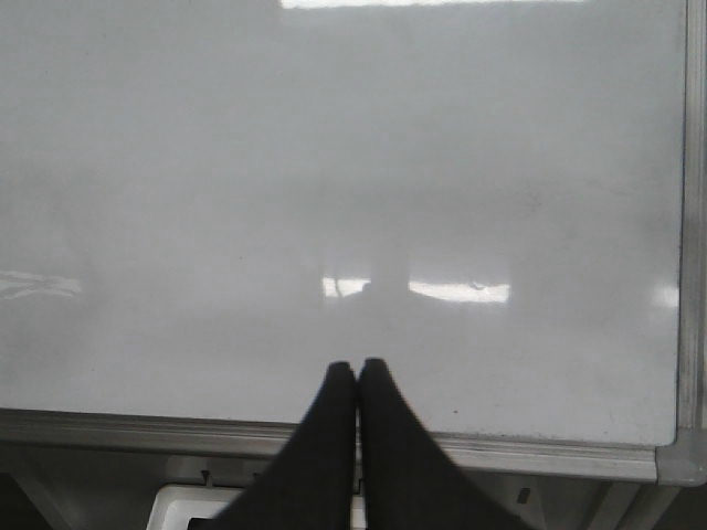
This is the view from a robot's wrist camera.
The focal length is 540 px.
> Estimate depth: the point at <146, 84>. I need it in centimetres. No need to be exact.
30 centimetres.
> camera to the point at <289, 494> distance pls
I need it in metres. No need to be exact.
0.07 metres.
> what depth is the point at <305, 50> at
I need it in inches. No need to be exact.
12 inches.
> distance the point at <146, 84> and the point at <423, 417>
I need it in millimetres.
239 millimetres.
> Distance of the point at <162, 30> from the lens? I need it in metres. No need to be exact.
0.30 metres.
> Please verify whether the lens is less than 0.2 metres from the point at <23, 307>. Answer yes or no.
No.
